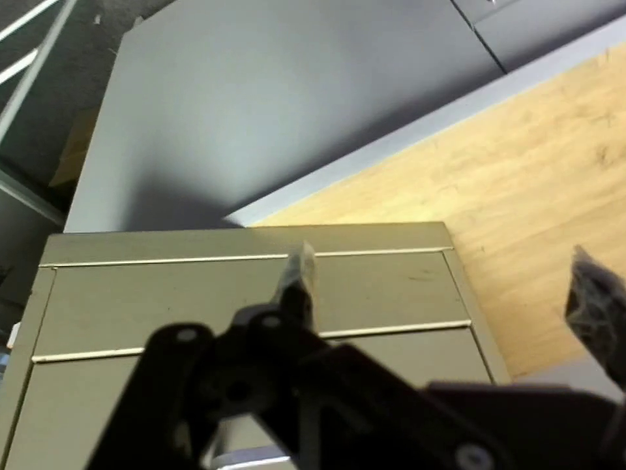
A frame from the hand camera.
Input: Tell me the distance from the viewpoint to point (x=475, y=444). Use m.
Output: About 0.069 metres
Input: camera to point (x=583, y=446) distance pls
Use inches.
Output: About 3.1 inches
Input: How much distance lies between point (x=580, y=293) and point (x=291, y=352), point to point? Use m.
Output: About 0.101 metres
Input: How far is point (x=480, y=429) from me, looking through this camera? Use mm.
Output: About 79 millimetres
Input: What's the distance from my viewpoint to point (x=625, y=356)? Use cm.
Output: About 12.4 centimetres
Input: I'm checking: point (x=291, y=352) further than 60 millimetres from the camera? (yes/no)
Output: Yes
